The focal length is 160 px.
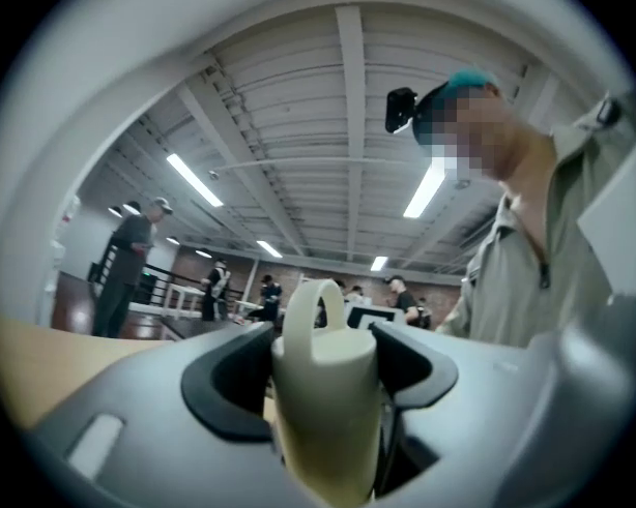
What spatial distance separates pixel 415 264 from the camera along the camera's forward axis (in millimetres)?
4072

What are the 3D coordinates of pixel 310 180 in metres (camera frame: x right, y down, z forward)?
(-0.123, -1.159, 2.294)

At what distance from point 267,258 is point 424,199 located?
4.659m

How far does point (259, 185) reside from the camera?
2.213 metres

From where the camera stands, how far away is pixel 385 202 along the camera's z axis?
238.8 cm

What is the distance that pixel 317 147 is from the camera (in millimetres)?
1702

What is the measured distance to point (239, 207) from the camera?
3429 millimetres

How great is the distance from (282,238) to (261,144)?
10.271ft

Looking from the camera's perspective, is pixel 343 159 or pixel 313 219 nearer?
pixel 343 159

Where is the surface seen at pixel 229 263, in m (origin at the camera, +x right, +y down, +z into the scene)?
(-3.022, 0.338, 4.902)

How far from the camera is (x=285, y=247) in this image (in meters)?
5.031

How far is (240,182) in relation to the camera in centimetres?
255.7

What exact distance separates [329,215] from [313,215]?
1.227 ft

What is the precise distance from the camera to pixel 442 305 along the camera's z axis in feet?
13.352

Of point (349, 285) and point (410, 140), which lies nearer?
point (410, 140)

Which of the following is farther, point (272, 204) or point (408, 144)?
point (272, 204)

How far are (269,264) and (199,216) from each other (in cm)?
254.7
